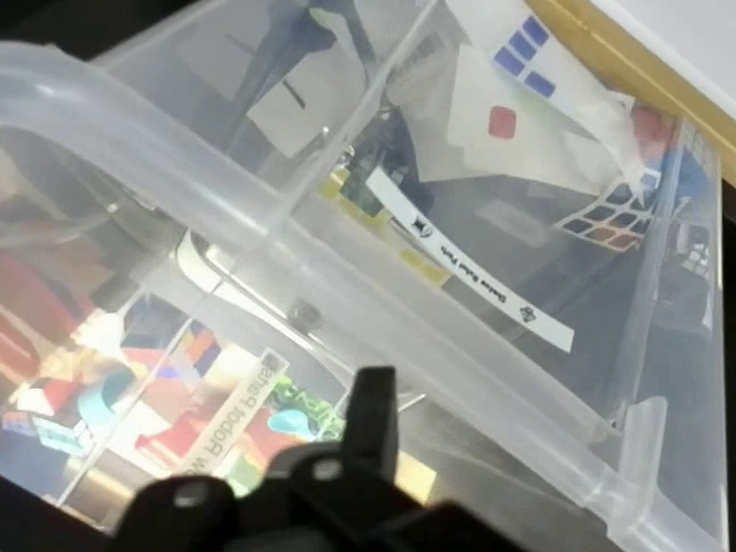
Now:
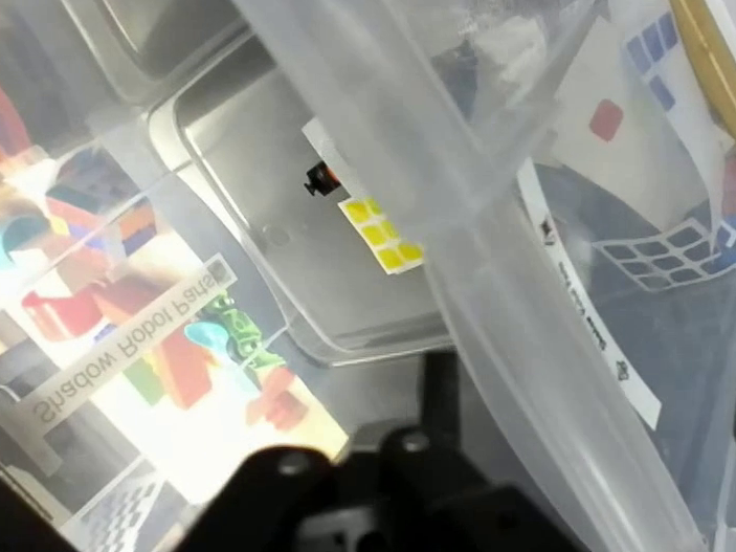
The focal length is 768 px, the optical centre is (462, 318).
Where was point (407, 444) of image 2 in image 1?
on the gripper
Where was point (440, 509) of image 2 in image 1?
on the gripper
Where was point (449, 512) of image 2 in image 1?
on the gripper
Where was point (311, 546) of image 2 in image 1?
on the gripper
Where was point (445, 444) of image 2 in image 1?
on the gripper
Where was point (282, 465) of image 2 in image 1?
on the gripper
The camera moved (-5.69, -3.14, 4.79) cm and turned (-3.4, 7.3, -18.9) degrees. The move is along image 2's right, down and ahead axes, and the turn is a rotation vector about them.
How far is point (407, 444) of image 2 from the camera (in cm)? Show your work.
In image 1: it moves with the camera, so can't triangulate
Estimated depth ~ 12.1 cm
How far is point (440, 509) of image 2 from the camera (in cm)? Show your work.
In image 1: it moves with the camera, so can't triangulate
Estimated depth ~ 10.0 cm
